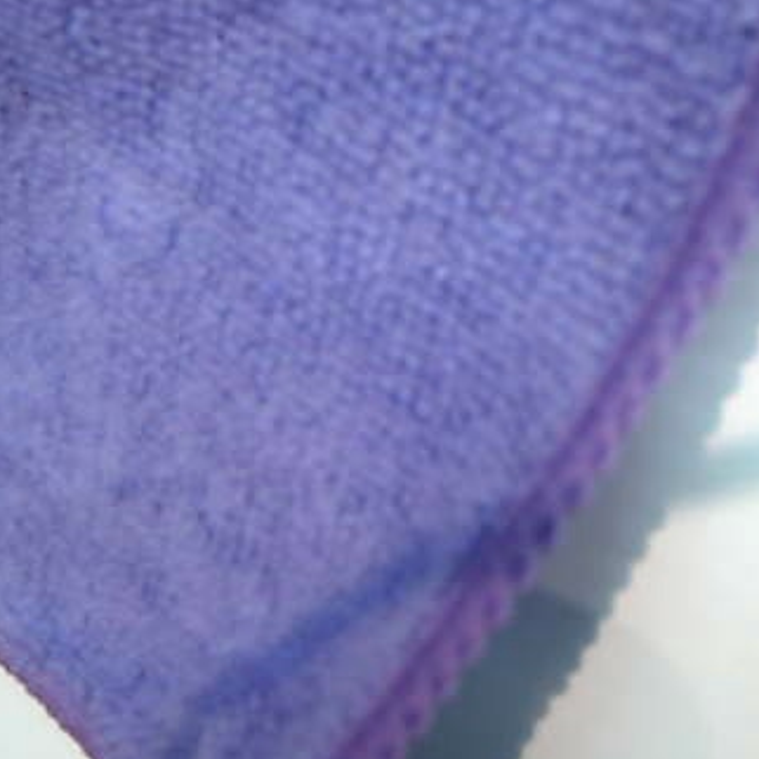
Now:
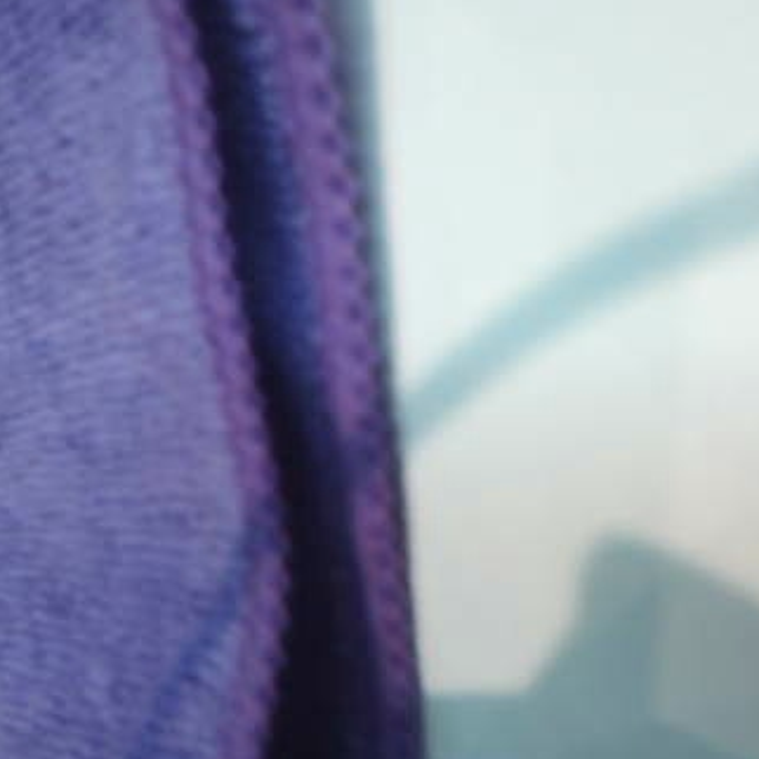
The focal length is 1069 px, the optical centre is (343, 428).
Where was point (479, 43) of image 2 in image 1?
out of view
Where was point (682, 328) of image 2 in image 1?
out of view
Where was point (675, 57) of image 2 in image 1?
out of view
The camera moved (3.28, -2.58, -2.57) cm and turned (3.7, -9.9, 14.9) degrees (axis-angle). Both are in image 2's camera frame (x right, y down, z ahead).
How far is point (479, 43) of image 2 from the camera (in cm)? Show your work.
In image 1: out of view, so can't triangulate
Depth by eye ~ 7.5 cm
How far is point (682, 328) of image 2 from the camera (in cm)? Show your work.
In image 1: out of view, so can't triangulate
Depth by eye ~ 7.0 cm
